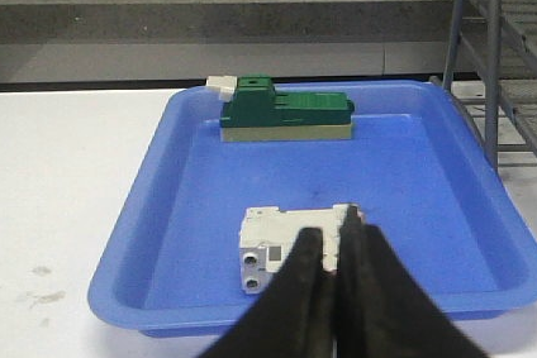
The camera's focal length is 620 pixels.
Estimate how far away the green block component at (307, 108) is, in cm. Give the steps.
Physical size ≈ 11.7 cm
Edge pixels: (223, 108), (353, 108)
Size in the image = 353 - 223 = 130 px
Depth = focal length · physical size / size in the image = 620 · 11.7 / 130 = 55.8 cm
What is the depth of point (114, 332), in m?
0.351
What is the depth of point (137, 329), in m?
0.317
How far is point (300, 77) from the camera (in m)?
0.690
